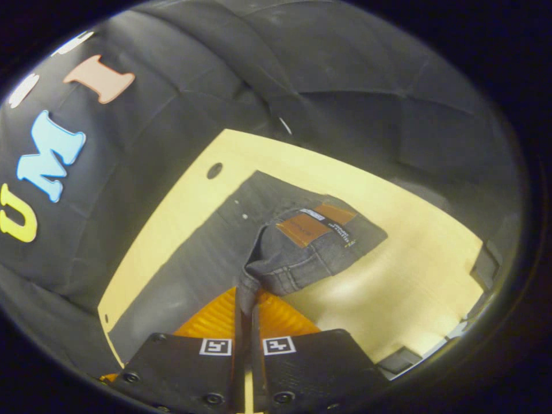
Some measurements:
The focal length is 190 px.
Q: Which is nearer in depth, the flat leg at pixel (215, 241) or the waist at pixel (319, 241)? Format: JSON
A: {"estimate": "waist"}
